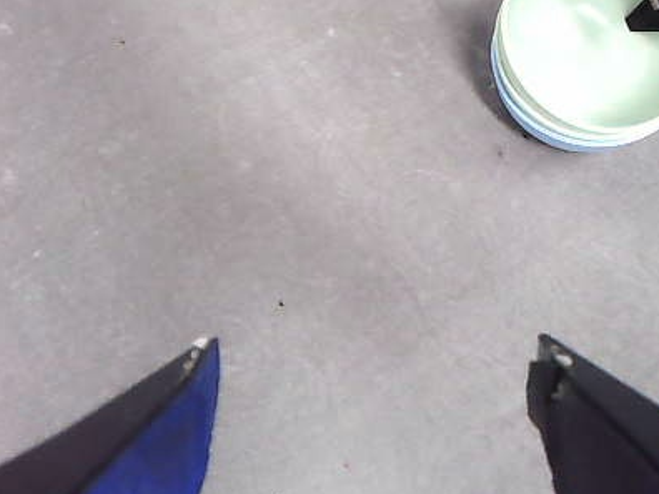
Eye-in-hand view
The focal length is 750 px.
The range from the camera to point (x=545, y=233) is twenty-one inches.
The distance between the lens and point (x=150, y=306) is twenty inches.
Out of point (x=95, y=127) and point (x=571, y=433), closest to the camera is point (x=571, y=433).
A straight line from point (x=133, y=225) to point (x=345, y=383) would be seven inches long.
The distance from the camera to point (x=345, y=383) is nineteen inches.
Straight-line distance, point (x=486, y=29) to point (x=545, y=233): seven inches.
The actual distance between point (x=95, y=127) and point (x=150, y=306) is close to six inches.
